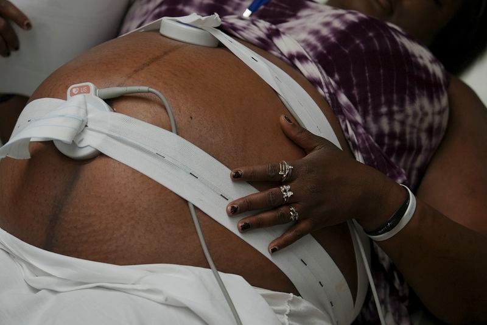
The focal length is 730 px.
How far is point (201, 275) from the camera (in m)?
0.67
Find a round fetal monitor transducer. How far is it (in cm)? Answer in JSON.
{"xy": [81, 148], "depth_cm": 69.1}
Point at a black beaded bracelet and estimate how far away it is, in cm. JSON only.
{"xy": [392, 219], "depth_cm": 79.7}
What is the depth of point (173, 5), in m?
1.00
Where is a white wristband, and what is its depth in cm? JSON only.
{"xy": [402, 220], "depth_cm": 80.0}
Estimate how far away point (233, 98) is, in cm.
76.1
